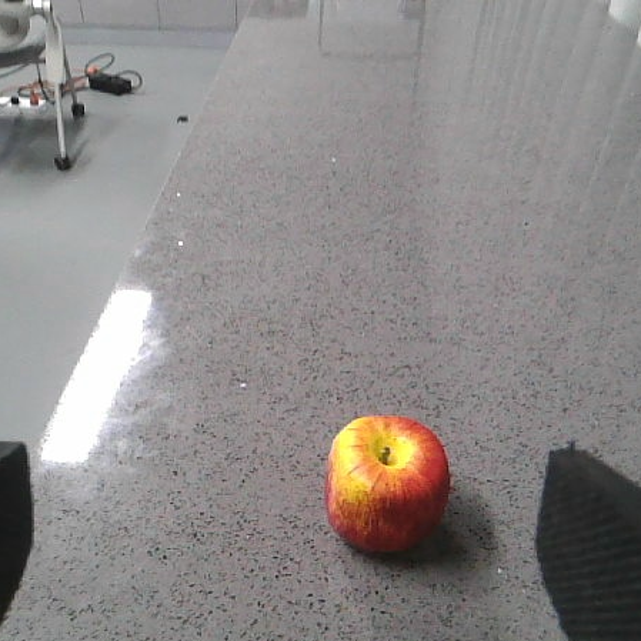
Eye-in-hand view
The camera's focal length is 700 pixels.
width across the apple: 0.066m
